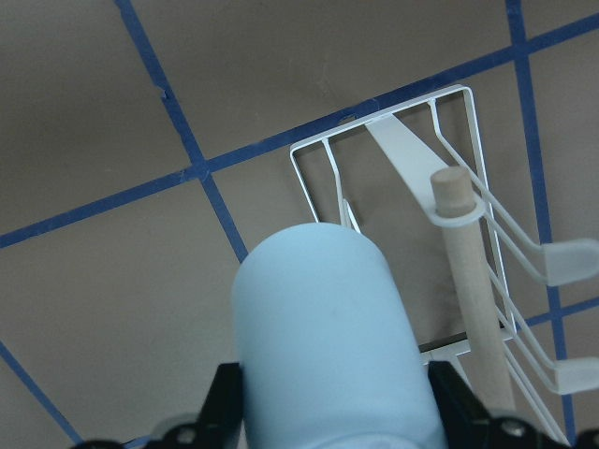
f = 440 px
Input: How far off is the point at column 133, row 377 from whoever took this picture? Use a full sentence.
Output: From the viewpoint of this photo, the point at column 133, row 377 is 16 inches away.
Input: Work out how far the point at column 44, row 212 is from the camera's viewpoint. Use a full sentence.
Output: The camera is separated from the point at column 44, row 212 by 13 inches.
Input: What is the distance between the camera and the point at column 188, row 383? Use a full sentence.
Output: The z-distance from the camera to the point at column 188, row 383 is 16 inches.
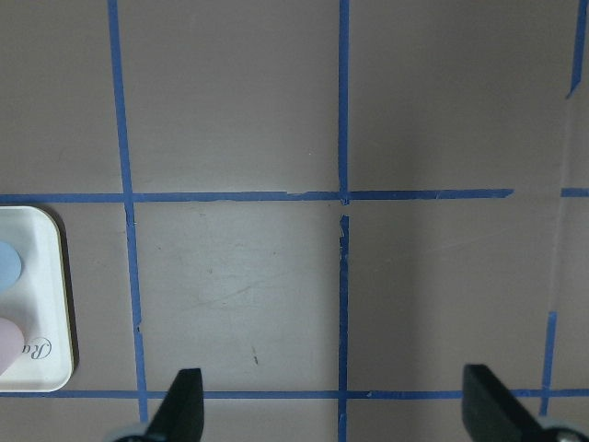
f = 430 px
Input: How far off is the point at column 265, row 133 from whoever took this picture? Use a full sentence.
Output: From the viewpoint of this photo, the point at column 265, row 133 is 18 inches away.
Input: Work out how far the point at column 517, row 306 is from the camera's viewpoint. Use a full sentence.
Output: The camera is separated from the point at column 517, row 306 by 19 inches.
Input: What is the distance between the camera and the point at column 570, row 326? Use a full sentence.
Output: The z-distance from the camera to the point at column 570, row 326 is 19 inches.
